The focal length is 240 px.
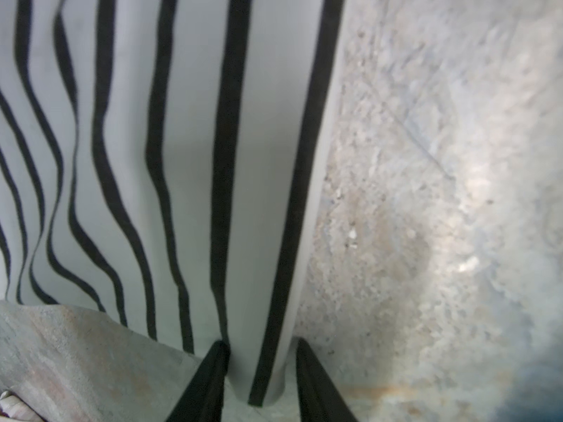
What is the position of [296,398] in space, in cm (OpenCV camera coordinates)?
(0.6, 7.9, 10.5)

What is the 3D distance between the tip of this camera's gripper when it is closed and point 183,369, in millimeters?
60

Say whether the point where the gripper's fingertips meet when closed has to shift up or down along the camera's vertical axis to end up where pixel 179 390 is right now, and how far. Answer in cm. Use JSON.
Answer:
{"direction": "down", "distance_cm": 4.5}

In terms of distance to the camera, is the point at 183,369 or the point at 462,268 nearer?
the point at 462,268

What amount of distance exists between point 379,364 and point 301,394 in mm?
30

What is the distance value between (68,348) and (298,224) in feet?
0.661

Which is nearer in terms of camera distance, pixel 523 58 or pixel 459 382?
pixel 523 58

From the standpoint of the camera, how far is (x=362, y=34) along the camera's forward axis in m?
0.060

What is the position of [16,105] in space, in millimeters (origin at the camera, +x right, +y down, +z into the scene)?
(-98, -36, 79)

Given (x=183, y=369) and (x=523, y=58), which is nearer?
(x=523, y=58)

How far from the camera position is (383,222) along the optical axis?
7.2cm

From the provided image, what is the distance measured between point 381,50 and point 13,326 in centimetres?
30.2

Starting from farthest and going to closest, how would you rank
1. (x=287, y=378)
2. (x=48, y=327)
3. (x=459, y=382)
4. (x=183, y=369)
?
1. (x=48, y=327)
2. (x=183, y=369)
3. (x=287, y=378)
4. (x=459, y=382)

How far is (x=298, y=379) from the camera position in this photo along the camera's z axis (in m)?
0.093

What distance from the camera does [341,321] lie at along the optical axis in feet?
0.284

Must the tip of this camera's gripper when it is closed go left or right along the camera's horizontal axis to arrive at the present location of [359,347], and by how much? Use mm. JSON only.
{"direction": "right", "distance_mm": 37}

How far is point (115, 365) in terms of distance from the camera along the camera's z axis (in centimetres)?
14.4

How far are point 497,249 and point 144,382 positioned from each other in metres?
0.185

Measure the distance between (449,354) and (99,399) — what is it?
0.233m

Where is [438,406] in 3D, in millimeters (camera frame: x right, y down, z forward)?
(54, 63, 86)

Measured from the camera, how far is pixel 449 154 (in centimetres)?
6.4

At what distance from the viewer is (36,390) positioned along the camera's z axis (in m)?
0.205

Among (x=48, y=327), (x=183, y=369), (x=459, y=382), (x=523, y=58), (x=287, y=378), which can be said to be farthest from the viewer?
(x=48, y=327)

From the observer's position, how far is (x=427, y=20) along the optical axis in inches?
2.25

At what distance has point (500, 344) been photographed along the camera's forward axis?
0.243 feet

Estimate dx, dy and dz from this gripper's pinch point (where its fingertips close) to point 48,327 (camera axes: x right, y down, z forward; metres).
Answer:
(-0.162, 0.028, 0.064)
